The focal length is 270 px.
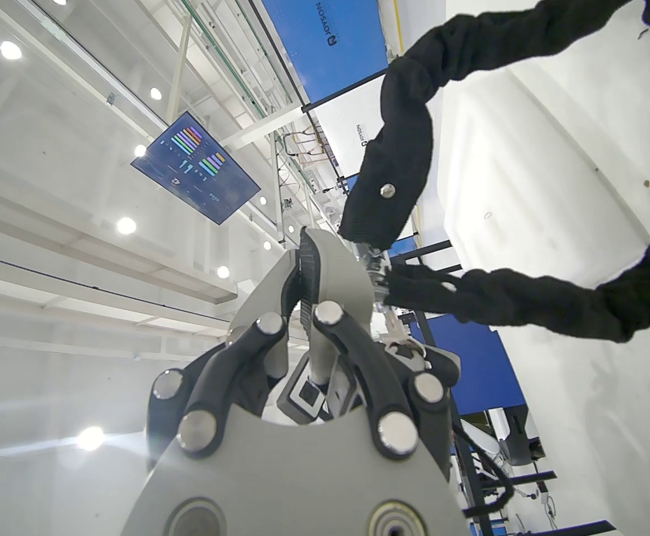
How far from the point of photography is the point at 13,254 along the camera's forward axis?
2.437 metres

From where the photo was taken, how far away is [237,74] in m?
4.208

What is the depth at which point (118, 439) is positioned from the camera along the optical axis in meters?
3.155

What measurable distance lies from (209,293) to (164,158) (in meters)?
2.555

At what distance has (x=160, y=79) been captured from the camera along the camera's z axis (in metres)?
3.838

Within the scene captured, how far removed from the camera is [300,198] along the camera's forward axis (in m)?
6.014

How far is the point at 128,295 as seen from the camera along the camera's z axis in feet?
11.661

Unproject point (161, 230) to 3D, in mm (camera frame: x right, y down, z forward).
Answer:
(-2576, -562, 3916)

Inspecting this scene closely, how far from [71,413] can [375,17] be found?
5.386 m

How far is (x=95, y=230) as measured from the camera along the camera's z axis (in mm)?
2983

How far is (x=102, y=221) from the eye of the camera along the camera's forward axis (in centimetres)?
317.5

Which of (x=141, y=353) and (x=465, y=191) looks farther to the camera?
(x=141, y=353)

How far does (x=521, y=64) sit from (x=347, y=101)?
3430mm

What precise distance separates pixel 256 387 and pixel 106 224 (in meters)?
4.295

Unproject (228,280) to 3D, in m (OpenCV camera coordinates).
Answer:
(-1.884, 0.252, 4.923)

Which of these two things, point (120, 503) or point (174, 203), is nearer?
point (120, 503)

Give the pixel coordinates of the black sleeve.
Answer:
(402, 150)
